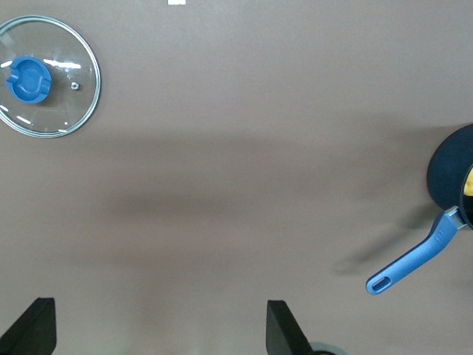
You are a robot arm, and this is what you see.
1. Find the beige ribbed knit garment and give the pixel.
No beige ribbed knit garment in this image
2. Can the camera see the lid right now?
Yes
